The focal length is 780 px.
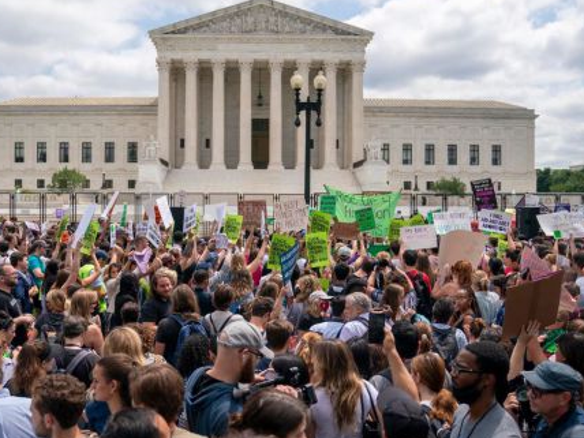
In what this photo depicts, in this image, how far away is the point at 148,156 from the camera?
60934mm

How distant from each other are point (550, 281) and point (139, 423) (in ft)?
12.1

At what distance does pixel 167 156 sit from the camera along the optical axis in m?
65.1

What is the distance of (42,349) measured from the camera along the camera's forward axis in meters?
5.91

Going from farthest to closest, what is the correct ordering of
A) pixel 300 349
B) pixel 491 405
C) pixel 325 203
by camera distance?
1. pixel 325 203
2. pixel 300 349
3. pixel 491 405

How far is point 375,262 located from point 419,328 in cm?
591

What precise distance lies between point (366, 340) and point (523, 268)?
13.1 feet

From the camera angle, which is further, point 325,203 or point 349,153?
point 349,153

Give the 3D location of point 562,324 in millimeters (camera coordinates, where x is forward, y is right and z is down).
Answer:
(7766, 2650, 1029)

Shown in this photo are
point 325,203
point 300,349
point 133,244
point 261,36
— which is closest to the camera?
point 300,349

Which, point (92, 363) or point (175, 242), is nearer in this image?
point (92, 363)

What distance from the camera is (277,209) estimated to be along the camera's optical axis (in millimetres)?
16173

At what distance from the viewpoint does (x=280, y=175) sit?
63385 mm

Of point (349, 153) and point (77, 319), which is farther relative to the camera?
point (349, 153)

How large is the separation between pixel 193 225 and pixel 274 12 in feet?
163

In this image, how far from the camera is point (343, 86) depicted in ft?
226

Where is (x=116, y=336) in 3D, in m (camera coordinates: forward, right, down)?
(5.92, -1.34, 0.90)

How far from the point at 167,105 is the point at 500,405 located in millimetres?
62099

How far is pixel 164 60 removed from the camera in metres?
63.7

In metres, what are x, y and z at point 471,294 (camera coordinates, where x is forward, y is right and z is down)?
(9.09, 2.06, 0.86)

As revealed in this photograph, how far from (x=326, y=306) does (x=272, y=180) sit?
53.9 m

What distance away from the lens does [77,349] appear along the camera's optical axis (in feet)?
21.6

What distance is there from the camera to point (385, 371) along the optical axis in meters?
5.62
